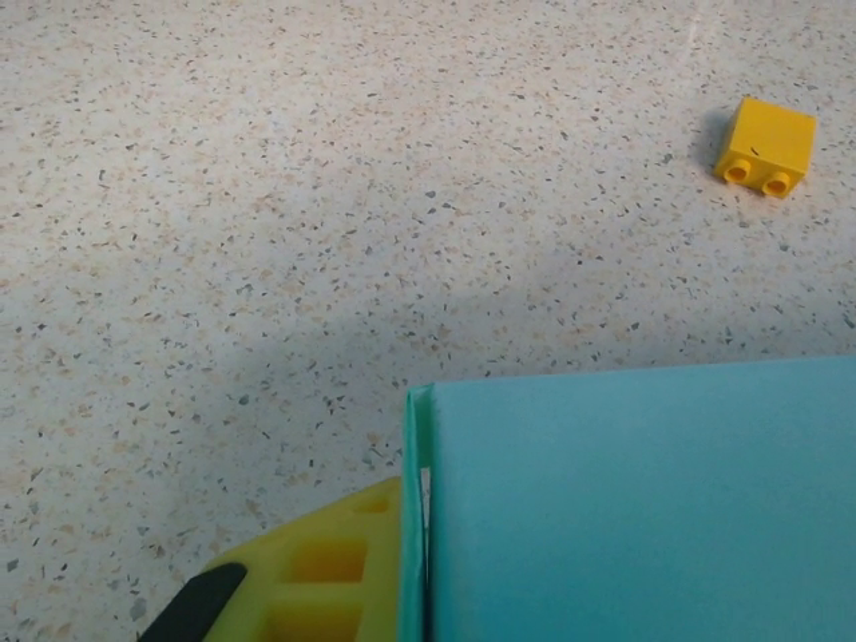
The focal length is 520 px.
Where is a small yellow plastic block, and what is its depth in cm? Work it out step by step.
Position in the image: (765, 157)
Opposite edges: (727, 134), (810, 162)
Apparent size = √((810 − 727)² + (162 − 134)²) = 88 px
True size ≈ 3.4 cm
Distance = focal length × true size / apparent size = 520 × 3.4 / 88 = 20.1 cm
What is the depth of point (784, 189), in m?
0.214
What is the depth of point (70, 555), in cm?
14.5
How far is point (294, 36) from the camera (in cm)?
27.1
